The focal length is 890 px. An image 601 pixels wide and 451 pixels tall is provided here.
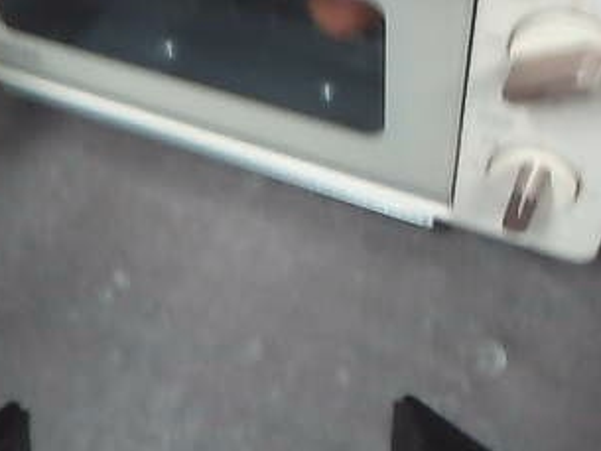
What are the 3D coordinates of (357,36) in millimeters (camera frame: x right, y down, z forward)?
(23, -77, 366)

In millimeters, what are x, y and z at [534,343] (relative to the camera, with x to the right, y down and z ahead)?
(108, 55, 427)

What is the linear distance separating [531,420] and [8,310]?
10.22 inches

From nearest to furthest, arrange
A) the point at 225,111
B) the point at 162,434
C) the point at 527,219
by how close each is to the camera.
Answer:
1. the point at 527,219
2. the point at 162,434
3. the point at 225,111

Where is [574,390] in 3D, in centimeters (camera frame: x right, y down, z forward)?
(12.1, 7.4, 41.4)

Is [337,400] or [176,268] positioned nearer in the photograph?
[337,400]

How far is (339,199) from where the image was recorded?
47.7cm

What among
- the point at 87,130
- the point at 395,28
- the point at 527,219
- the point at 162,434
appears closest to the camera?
the point at 395,28

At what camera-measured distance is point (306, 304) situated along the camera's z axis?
44.4 cm

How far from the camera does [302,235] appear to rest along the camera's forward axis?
1.531 ft

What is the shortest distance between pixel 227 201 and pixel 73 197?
0.09 m

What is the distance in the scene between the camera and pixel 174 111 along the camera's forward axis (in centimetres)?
46.7

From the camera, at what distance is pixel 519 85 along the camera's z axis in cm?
32.0

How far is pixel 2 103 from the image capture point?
53.0 centimetres

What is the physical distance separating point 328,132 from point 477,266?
102 millimetres

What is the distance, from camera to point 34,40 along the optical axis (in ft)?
1.55

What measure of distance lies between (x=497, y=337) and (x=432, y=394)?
4.3cm

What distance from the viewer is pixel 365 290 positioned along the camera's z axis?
44.7 centimetres

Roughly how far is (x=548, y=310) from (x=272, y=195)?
0.15 m

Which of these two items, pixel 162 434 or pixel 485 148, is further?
pixel 162 434

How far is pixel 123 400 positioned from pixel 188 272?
0.07m

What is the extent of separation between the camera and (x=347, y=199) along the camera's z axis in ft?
1.49

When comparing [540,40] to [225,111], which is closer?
[540,40]
